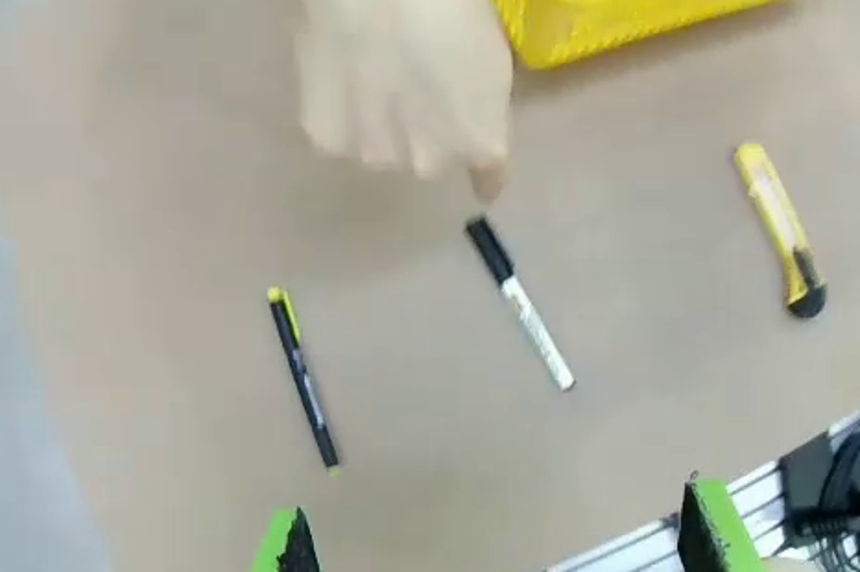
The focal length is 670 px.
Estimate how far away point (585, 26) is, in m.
0.397
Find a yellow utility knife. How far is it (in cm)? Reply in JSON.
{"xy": [801, 279], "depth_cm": 47.2}
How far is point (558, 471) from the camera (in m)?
0.462
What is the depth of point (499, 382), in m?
0.464
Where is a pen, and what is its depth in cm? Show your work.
Pixel: (486, 242)
Endpoints: (474, 221), (570, 386)
Apparent size = sqrt((570 - 474)^2 + (386 - 221)^2) = 191 px
Real size: about 13.4 cm
Distance from the camera = focal length * real size / apparent size = 670 * 13.4 / 191 = 47.0 cm
